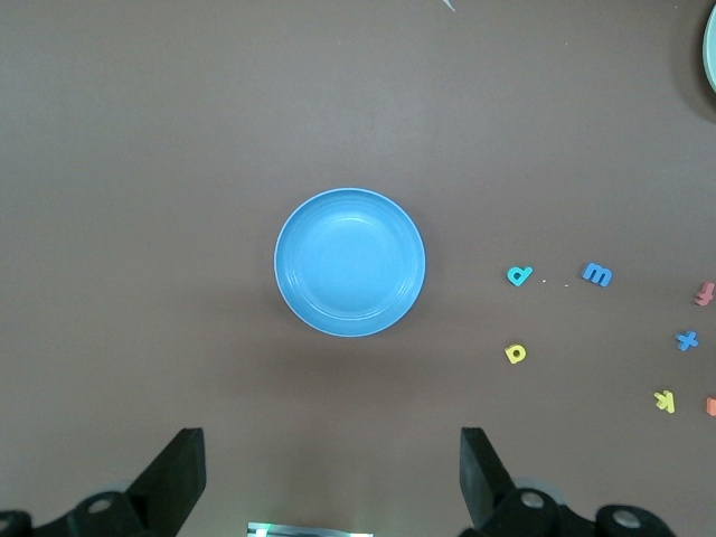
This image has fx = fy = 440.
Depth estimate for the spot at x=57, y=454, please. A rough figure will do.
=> 25 in
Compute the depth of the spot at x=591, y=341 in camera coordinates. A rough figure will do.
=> 24 in
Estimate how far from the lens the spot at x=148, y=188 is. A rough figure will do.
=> 23 in
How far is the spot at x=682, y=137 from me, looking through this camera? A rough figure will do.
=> 22 in
